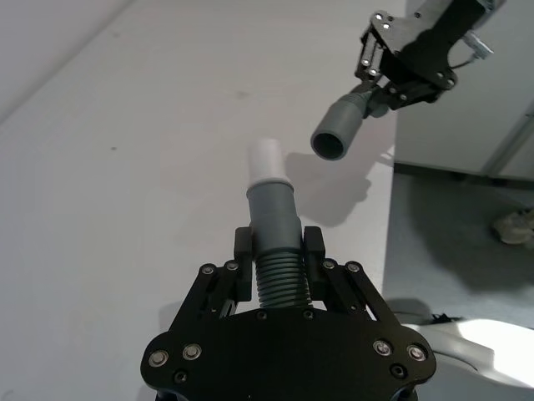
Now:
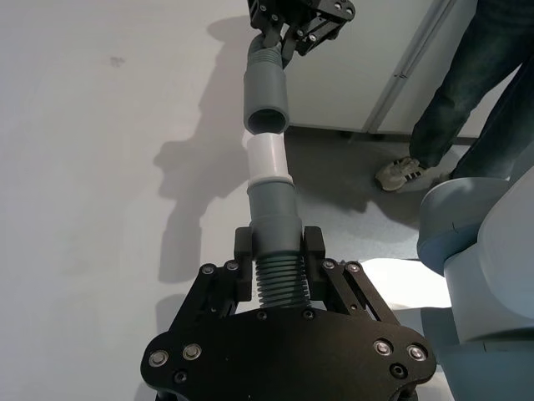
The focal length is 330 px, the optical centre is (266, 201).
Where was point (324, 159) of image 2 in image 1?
[432, 200]
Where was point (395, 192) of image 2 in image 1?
[522, 247]
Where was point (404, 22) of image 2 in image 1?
out of view
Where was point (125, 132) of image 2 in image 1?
[244, 156]
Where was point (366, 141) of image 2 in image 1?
[484, 185]
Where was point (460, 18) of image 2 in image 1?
out of view
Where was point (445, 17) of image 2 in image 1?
out of view
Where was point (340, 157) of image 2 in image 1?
[451, 200]
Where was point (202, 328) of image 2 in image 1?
on the gripper
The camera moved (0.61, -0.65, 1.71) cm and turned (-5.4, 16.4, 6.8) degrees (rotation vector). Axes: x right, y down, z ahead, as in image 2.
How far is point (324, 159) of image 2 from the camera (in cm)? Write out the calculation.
Same point in image 1: (432, 200)
Lens distortion: small
With the camera's turn undone = (432, 200) rotated by (5.4, -16.4, -6.8) degrees = (324, 157)
Disparity in y = 157 - 159 = -2 px, too small to triangulate
Depth by eye ≈ 146.1 cm
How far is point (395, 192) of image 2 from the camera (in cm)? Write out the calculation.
Same point in image 1: (522, 247)
Lens distortion: small
With the camera's turn undone = (522, 247) rotated by (5.4, -16.4, -6.8) degrees = (396, 190)
Disparity in y = 190 - 192 = -2 px, too small to triangulate
Depth by eye ≈ 144.8 cm
